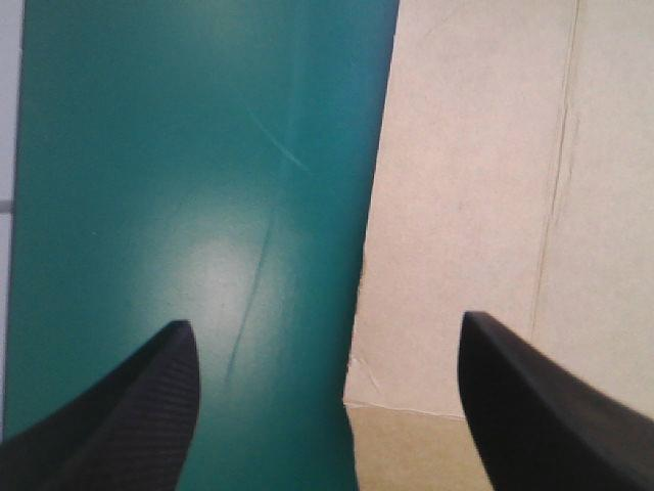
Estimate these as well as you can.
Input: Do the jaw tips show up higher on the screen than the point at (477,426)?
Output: yes
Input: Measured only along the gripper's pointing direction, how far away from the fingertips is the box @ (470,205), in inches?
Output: 6.8in
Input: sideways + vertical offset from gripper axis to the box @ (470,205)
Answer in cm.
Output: 8.4cm to the right / 2.3cm down
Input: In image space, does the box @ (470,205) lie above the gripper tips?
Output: yes
